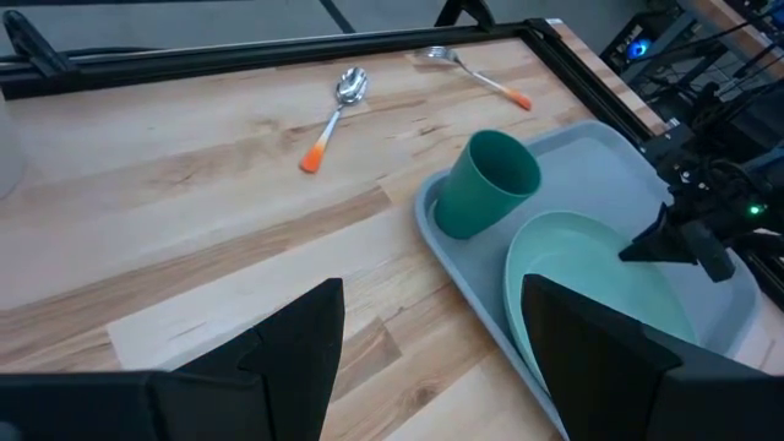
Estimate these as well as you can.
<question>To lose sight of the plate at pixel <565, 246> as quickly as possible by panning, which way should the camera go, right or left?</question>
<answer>left</answer>
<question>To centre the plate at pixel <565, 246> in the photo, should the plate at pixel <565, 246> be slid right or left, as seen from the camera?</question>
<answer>left</answer>
